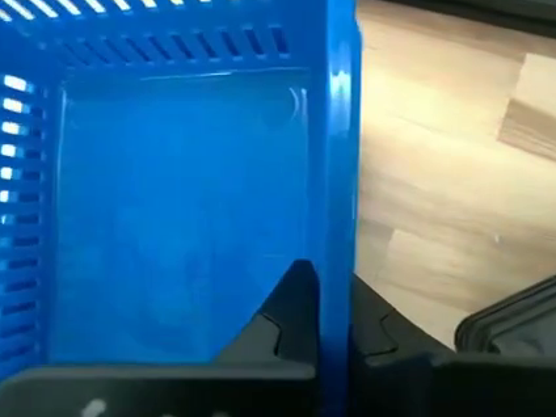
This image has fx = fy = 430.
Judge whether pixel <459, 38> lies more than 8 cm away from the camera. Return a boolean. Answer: true
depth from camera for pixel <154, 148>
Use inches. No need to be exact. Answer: 7 in
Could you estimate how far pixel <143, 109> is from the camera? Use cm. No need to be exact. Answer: 17 cm
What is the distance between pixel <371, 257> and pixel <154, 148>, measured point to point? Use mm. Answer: 101 mm
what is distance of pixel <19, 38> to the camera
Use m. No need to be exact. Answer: 0.15 m
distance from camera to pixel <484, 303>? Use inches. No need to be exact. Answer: 7 in
